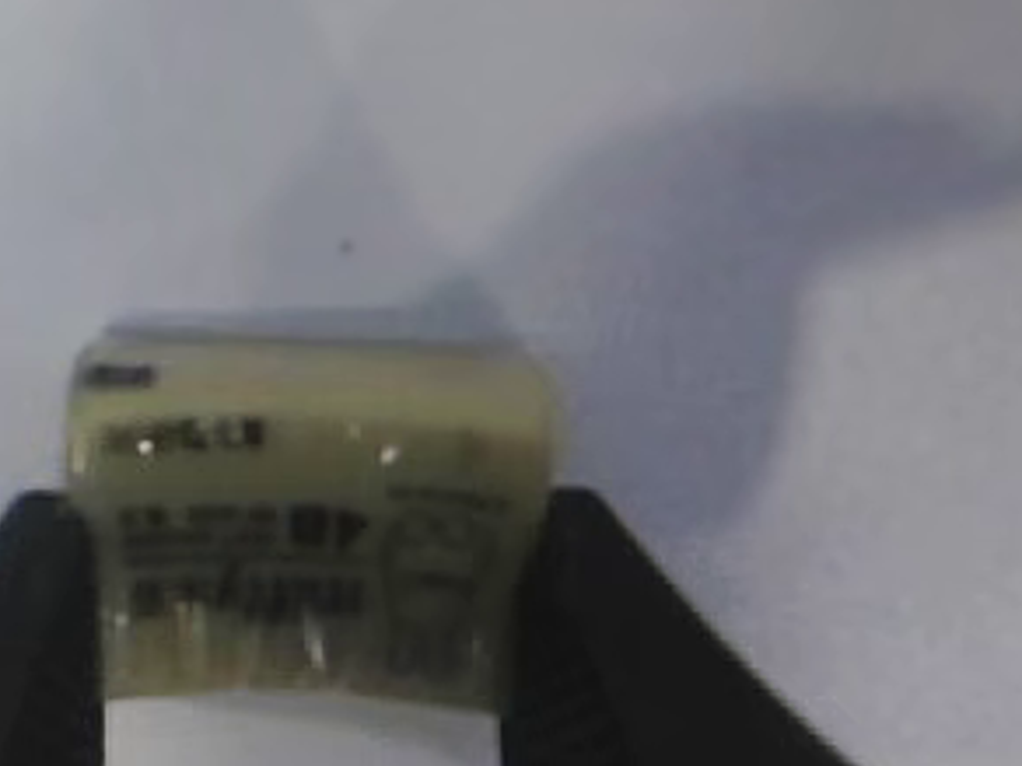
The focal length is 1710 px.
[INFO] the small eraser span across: 1.2 in
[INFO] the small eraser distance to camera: 4.4 in
